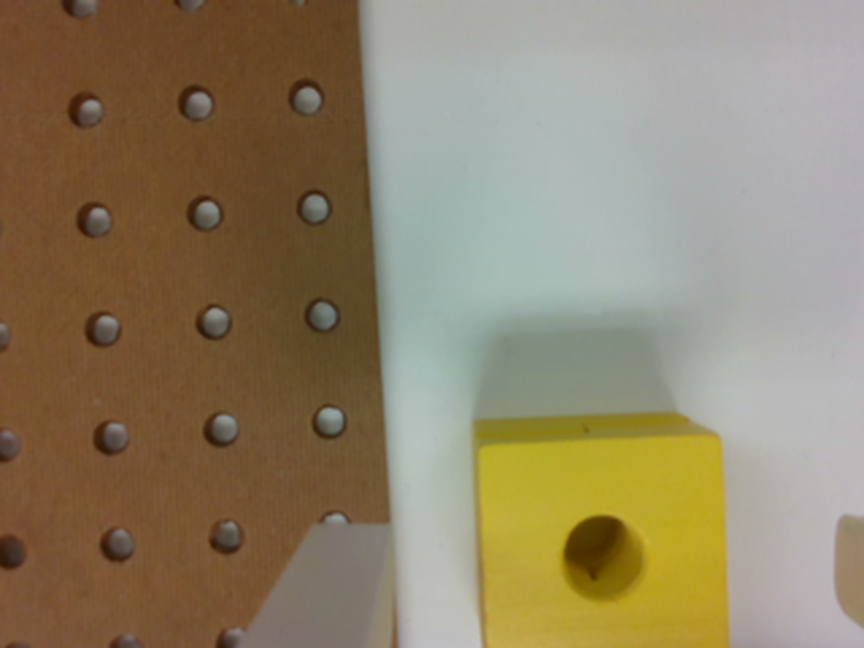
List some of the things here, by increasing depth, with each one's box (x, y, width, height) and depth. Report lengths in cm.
1. yellow block: [475, 413, 254, 235], 19.0 cm
2. brown pegboard: [0, 0, 389, 648], 19.4 cm

